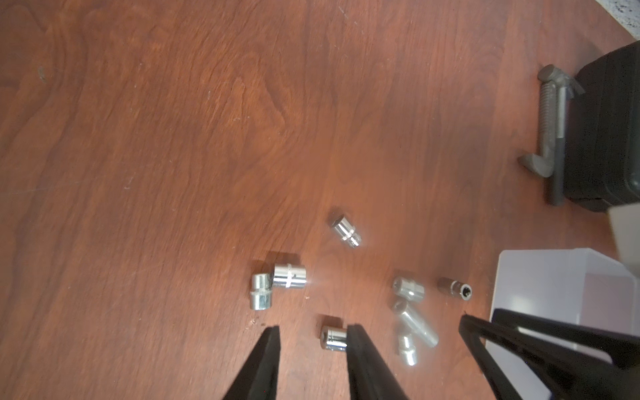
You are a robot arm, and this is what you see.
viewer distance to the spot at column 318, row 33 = 206 millimetres.
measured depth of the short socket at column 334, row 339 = 181 millimetres.
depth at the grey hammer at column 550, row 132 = 285 millimetres.
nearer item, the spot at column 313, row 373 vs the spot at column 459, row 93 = The spot at column 313, row 373.
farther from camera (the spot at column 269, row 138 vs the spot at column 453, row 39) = The spot at column 453, row 39.
